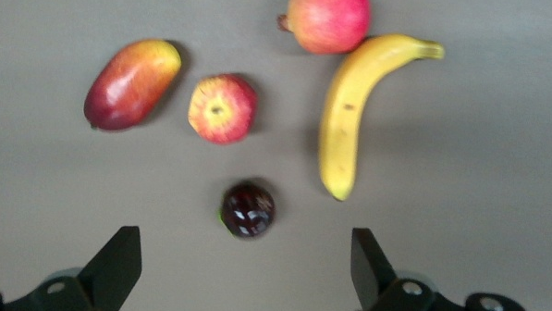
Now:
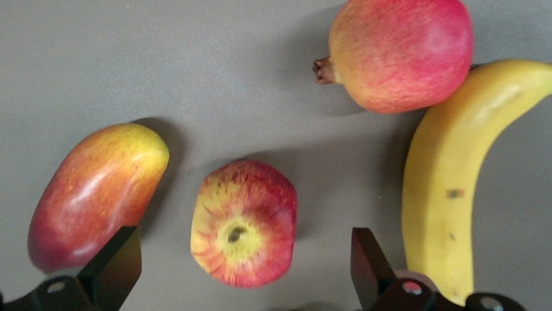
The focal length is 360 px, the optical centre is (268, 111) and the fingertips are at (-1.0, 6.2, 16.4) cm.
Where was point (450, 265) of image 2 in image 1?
[341, 151]
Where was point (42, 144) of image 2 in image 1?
[96, 47]
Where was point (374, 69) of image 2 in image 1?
[308, 23]
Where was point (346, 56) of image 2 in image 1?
[295, 14]
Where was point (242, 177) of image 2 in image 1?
[225, 77]
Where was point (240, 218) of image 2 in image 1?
[221, 100]
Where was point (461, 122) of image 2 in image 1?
[359, 65]
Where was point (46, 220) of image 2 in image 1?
[102, 89]
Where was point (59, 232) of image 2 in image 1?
[110, 97]
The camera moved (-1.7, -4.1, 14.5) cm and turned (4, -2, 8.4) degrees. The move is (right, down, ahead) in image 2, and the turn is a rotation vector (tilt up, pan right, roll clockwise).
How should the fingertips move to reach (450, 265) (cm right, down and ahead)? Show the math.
In image 1: (341, 151)
Lens distortion: small
With the camera's turn undone = (341, 151) rotated by (-4, 2, -8.4) degrees = (362, 165)
Parallax in y = 165 - 265 = -100 px
Pixels from centre = 165 - 111 = 54 px
Depth = (focal length * move down - pixels from centre * move ahead) / parallax = (360 * (-4.1) - 54 * 14.5) / (-100) = (-1476 - 783) / (-100) = -2259 / (-100) = 22.6 cm
Right of the camera: about 11.6 cm
Down from the camera: about 9.8 cm
From the fingertips = (right, down, depth) - fingertips = (11.6, 9.8, 22.6) - (-1.0, 6.2, 16.4) = (12.6, 3.6, 6.2) cm
Is that point where the fingertips would close? no
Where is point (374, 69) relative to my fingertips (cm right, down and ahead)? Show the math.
In image 1: (308, 23)
Lens distortion: small
With the camera's turn undone = (308, 23) rotated by (-4, 2, -8.4) degrees = (309, 43)
Parallax in x = 309 - 374 = -65 px
Pixels from centre = 309 - 268 = 41 px
Depth = (focal length * move right - pixels from centre * move ahead) / parallax = (360 * (-1.7) - 41 * 14.5) / (-65) = (-612 - 594.5) / (-65) = -1206.5 / (-65) = 18.6 cm
Right of the camera = (x - centre x) * depth / focal length = (374 - 268) * 18.6 / 360 = 5.5 cm
Down from the camera = (y - centre y) * depth / focal length = (69 - 111) * 18.6 / 360 = -2.2 cm
From the fingertips = (right, down, depth) - fingertips = (5.5, -2.2, 18.6) - (-1.0, 6.2, 16.4) = (6.5, -8.4, 2.2) cm
Is that point where the fingertips would close? no
